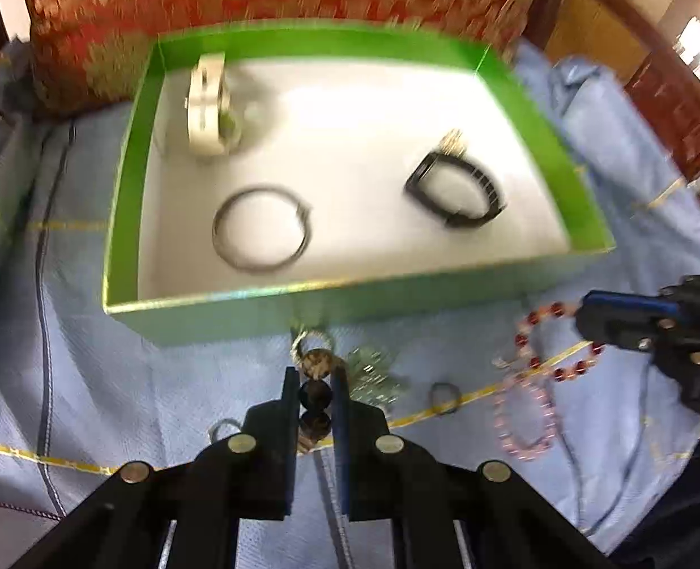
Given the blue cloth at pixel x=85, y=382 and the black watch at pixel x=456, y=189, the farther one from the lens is the black watch.
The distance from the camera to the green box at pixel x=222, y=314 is 131 mm.
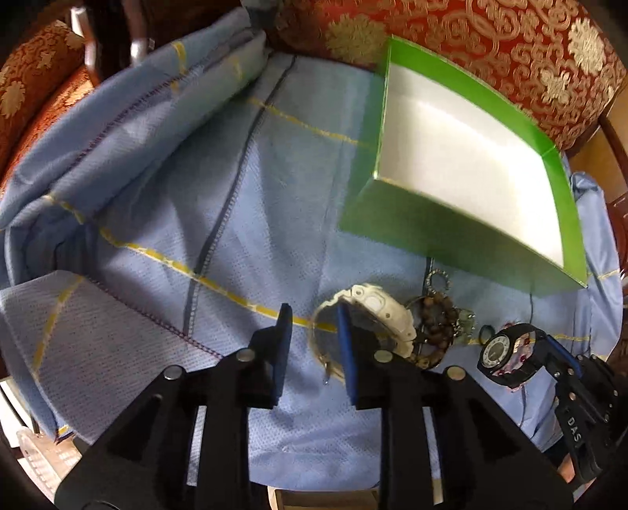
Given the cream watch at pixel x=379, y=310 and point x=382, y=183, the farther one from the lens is the cream watch at pixel x=379, y=310.
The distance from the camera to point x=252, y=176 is 165 mm.
